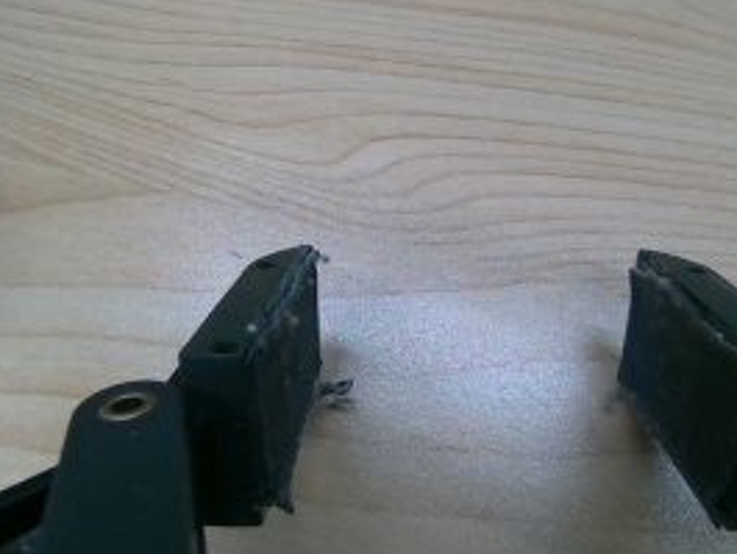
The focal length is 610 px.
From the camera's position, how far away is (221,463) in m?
0.07

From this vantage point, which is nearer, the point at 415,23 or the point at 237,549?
the point at 237,549

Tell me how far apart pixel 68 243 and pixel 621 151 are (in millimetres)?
116

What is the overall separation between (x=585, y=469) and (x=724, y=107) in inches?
3.60

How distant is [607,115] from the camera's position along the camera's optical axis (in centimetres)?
13.2

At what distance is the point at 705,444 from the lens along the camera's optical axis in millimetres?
70

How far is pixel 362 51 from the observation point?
0.481ft

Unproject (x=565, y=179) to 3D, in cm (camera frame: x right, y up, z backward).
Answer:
(4.2, 2.1, -12.4)

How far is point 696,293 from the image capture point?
75 mm

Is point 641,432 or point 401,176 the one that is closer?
point 641,432

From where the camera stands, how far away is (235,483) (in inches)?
2.73

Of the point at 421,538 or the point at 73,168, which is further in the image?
the point at 73,168

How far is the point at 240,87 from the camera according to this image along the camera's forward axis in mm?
143

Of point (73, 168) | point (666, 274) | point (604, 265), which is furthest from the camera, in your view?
point (73, 168)

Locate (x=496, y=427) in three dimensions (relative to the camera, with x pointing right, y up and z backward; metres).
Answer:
(0.022, -0.025, -0.100)

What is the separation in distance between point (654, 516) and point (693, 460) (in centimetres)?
2.4

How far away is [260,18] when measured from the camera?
15.5 cm

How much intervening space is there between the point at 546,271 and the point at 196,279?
0.220ft

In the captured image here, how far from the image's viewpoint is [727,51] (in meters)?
0.14

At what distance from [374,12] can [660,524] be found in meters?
0.13

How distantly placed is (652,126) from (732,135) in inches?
0.70

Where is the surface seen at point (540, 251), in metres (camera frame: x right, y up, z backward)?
(0.034, 0.005, -0.116)

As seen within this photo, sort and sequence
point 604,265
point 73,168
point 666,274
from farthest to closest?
point 73,168 → point 604,265 → point 666,274
